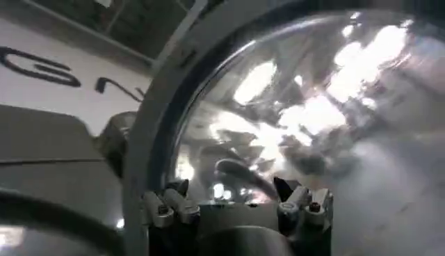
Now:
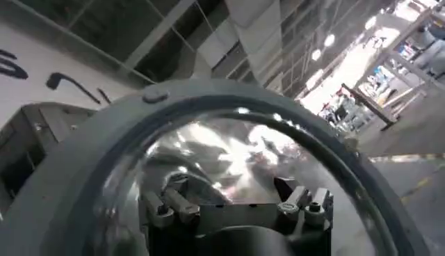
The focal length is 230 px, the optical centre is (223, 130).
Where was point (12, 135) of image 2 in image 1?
[108, 138]
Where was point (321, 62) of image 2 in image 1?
[354, 34]
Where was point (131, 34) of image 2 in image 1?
[159, 31]
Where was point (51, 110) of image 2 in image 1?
[128, 117]
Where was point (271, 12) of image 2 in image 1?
out of view
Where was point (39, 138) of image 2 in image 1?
[126, 139]
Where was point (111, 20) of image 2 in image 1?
[140, 21]
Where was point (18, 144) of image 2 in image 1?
[113, 145]
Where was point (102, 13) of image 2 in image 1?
[132, 15]
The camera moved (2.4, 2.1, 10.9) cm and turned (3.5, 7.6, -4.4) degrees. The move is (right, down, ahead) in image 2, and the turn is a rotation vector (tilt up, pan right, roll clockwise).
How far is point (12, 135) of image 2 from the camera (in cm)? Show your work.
Match in image 1: (108, 138)
Lens distortion: small
With the camera's turn undone = (108, 138) rotated by (-3.5, -7.6, 4.4) degrees = (66, 142)
Shift in x = 66 - 12 = 54 px
Pixels from centre = 66 - 223 = -157 px
Depth = (focal length * move right - pixels from centre * move ahead) / shift = (230 * 2.4 - (-157) * 10.9) / 54 = (552 - (-1711.3)) / 54 = 2263.3 / 54 = 41.9 cm
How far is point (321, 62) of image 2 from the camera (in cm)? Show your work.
Match in image 1: (354, 34)
Lens distortion: small
With the camera's turn undone = (354, 34) rotated by (-3.5, -7.6, 4.4) degrees = (320, 64)
Shift in y = 64 - 62 = 2 px, too small to triangulate
Depth by eye: about 898.5 cm
